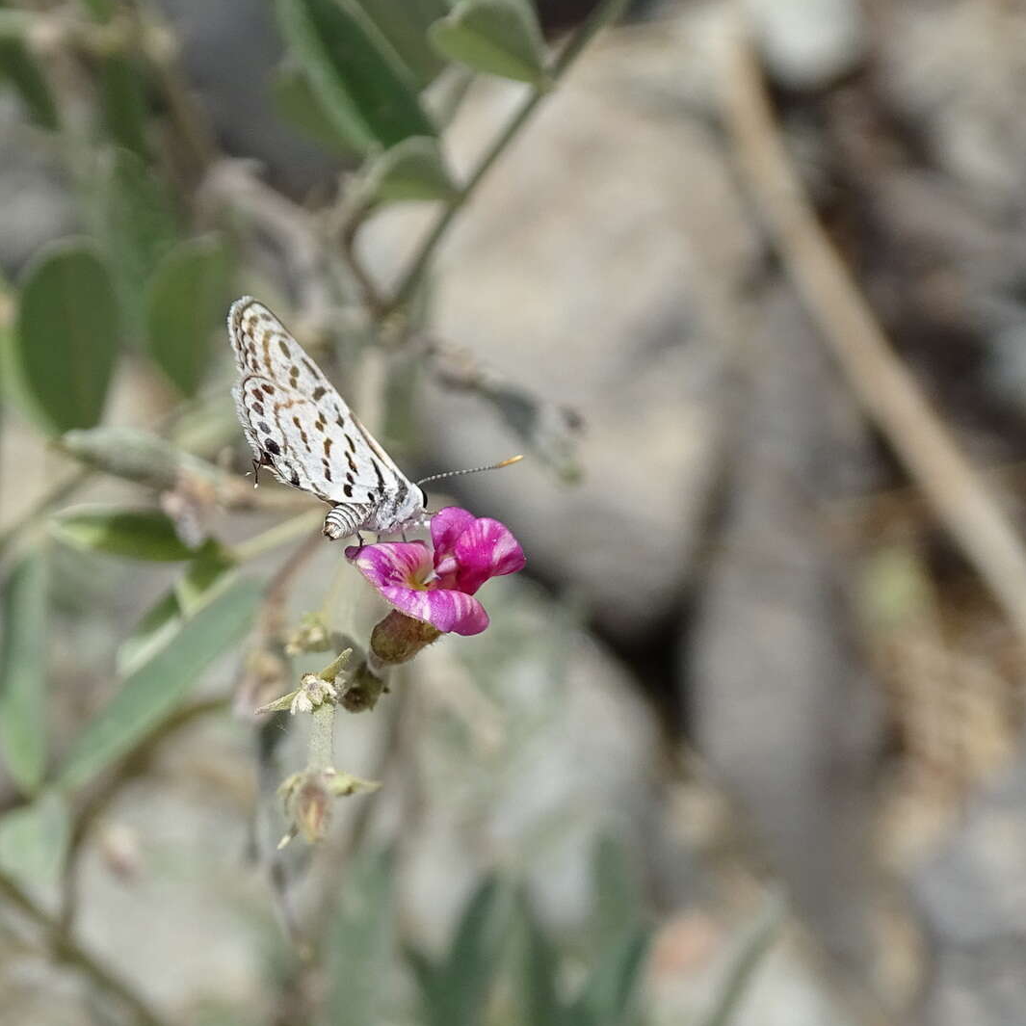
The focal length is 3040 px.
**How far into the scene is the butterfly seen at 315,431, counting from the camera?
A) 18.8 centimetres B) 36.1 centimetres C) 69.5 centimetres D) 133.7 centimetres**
A

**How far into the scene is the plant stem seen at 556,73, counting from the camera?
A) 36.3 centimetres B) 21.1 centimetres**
B

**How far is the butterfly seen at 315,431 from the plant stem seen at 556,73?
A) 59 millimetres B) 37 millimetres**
B

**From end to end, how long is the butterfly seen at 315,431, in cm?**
1.7 centimetres

